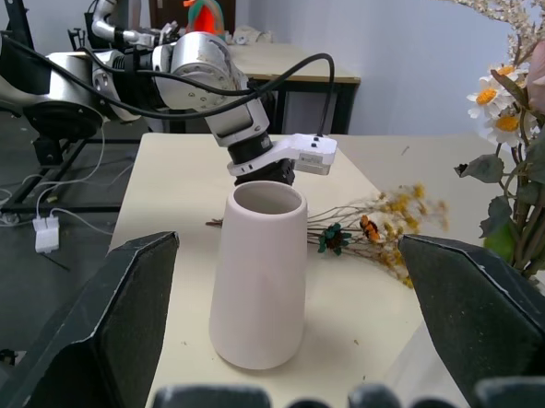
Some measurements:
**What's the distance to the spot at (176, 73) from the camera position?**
approximately 33.3 centimetres

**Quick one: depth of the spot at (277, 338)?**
approximately 28.0 centimetres

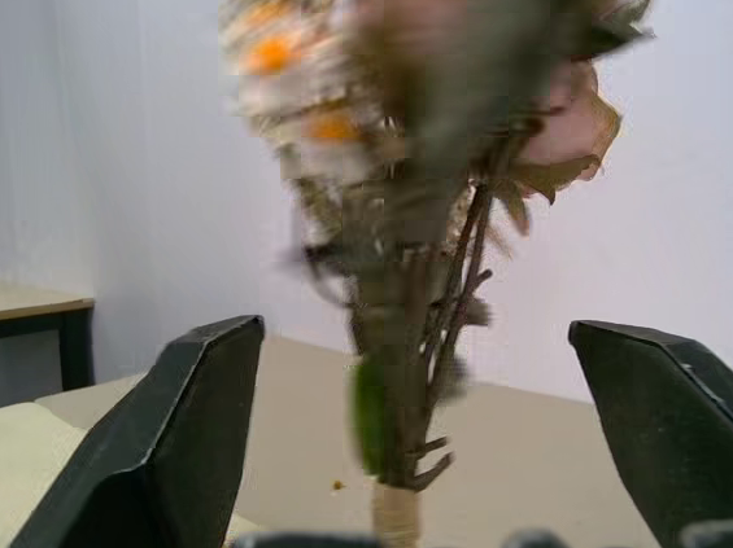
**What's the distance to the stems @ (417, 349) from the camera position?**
approximately 9.8 centimetres

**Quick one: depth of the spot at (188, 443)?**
approximately 6.5 centimetres

